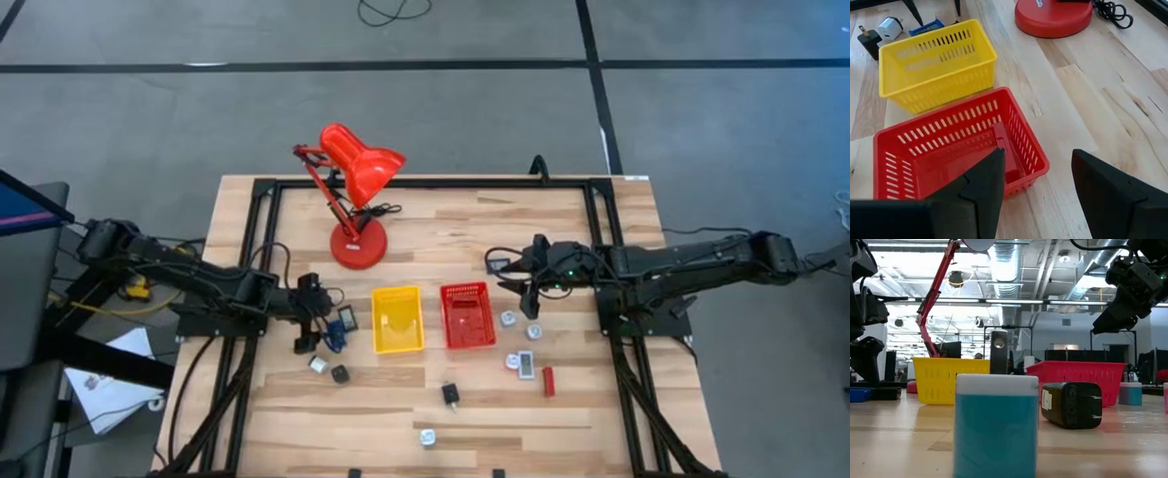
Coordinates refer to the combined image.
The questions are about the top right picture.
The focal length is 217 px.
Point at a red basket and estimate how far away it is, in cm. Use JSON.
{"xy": [956, 149], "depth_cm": 26.9}
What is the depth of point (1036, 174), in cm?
18.4
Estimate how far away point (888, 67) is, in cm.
30.8
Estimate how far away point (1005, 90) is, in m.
0.244
